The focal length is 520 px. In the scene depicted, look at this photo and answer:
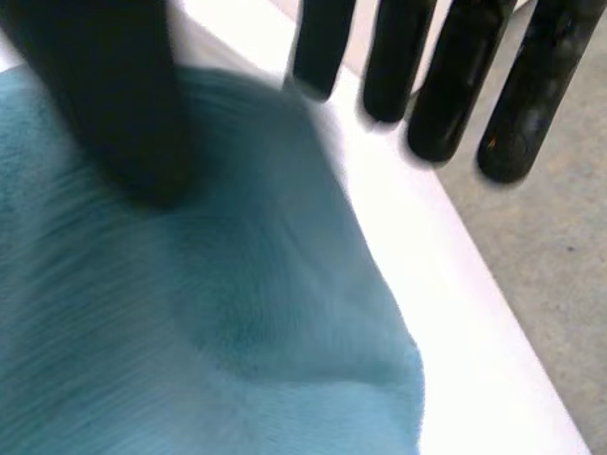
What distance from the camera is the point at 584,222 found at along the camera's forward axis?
605mm

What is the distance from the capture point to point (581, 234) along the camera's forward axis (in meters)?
0.603

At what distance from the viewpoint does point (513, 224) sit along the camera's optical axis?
66.6 cm

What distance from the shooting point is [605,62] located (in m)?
0.643

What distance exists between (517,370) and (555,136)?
0.320 m

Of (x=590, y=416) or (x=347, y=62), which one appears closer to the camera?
(x=590, y=416)

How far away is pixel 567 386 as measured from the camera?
1.868ft

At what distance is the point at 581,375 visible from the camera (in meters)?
0.563

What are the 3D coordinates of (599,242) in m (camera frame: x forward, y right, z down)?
(0.587, 0.349, 0.018)

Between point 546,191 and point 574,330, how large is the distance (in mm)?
178

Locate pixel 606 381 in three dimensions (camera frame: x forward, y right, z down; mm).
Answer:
(545, 326, 166)

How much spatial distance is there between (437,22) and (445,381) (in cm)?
53.1

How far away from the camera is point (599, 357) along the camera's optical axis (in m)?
0.556

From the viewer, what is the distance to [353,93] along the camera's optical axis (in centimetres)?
69.1

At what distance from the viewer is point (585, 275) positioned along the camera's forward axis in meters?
0.589

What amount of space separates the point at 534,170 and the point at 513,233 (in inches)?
3.55

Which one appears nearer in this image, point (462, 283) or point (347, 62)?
point (462, 283)

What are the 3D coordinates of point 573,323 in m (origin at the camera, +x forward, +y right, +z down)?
(0.583, 0.312, 0.111)

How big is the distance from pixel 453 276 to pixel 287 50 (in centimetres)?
32.1

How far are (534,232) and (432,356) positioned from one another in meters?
0.298
